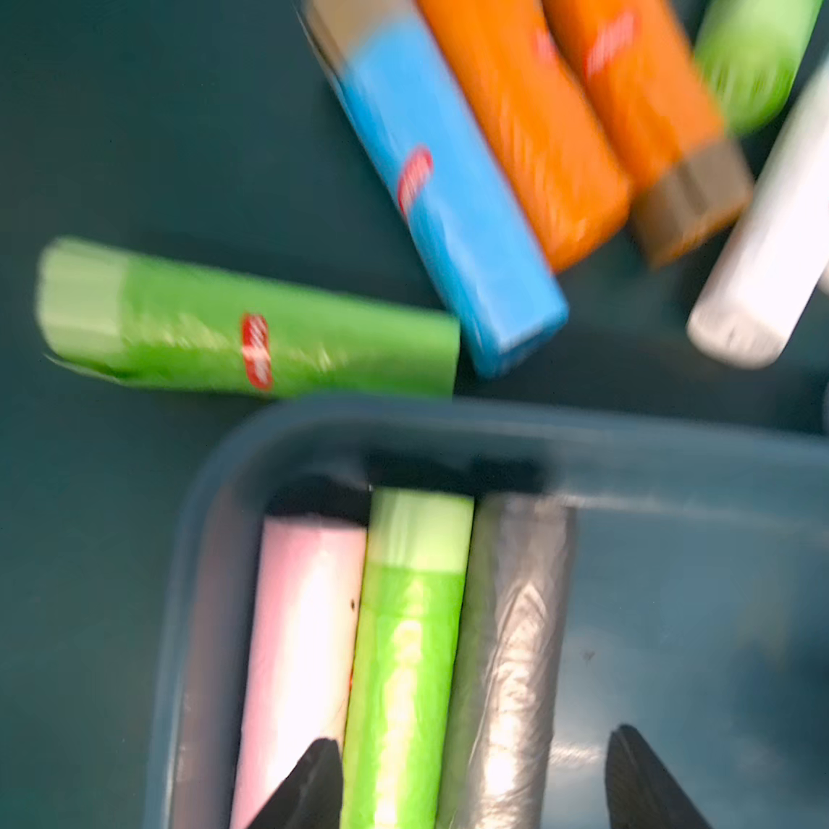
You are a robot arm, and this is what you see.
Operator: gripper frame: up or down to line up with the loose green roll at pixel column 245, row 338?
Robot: It's up.
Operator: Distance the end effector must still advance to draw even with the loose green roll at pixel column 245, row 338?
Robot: Approx. 11.3 centimetres.
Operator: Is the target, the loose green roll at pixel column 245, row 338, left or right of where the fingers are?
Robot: I'd say left.
